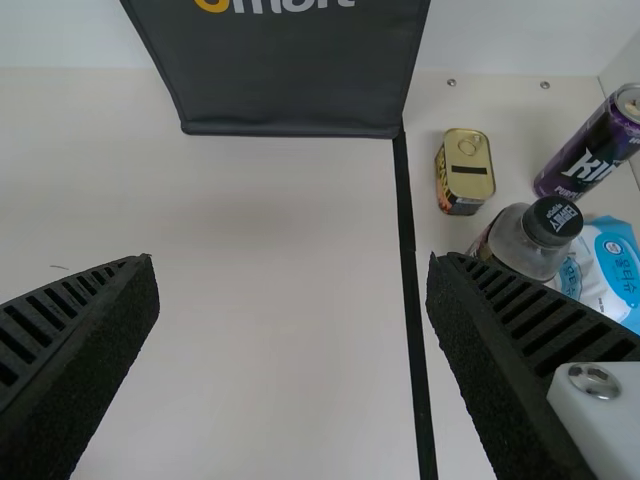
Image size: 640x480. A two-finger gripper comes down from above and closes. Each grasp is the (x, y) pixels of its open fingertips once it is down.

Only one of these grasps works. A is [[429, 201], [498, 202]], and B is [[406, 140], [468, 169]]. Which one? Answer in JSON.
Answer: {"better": "A", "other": "finger_hits_object"}

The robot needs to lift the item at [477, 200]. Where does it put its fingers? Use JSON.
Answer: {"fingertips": [[429, 190], [493, 204]]}

